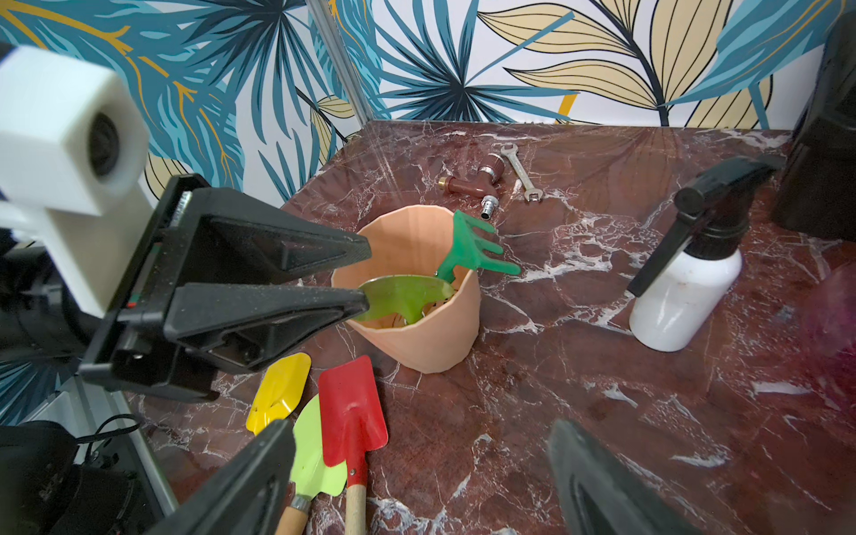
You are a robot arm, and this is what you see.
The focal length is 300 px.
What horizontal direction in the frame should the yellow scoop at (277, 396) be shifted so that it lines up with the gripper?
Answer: right
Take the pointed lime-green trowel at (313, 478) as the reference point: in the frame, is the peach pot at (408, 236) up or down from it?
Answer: up
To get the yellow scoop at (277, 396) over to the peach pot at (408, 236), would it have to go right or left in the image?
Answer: right
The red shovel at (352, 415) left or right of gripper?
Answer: left
